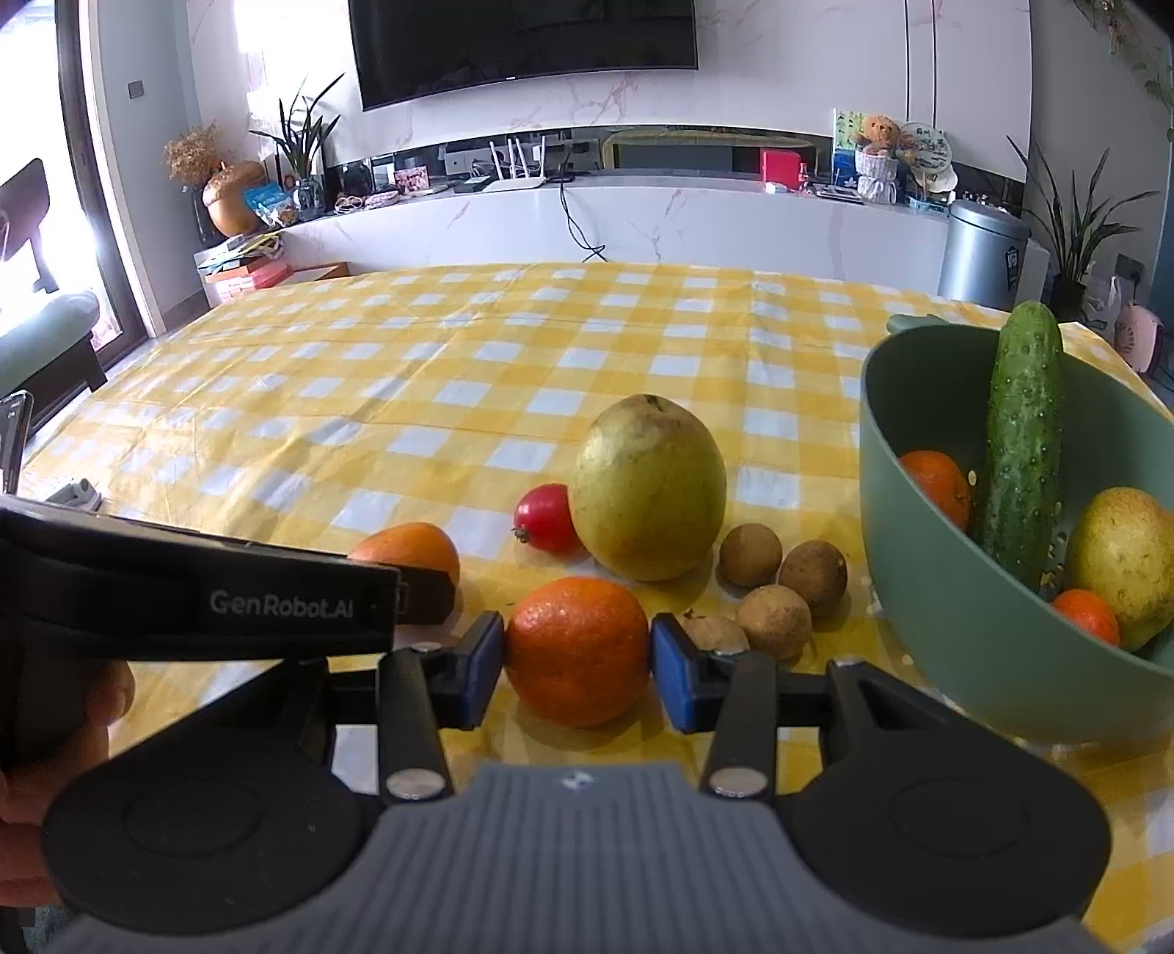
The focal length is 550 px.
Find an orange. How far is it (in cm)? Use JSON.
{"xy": [577, 637], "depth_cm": 13.1}
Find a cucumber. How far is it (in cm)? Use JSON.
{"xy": [1021, 481], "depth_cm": 15.9}
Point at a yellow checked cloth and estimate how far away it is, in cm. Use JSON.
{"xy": [320, 415], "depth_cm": 33.9}
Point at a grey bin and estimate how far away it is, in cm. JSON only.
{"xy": [984, 240], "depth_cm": 104.5}
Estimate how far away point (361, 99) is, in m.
1.616
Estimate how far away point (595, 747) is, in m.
0.162
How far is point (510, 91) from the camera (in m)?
1.531
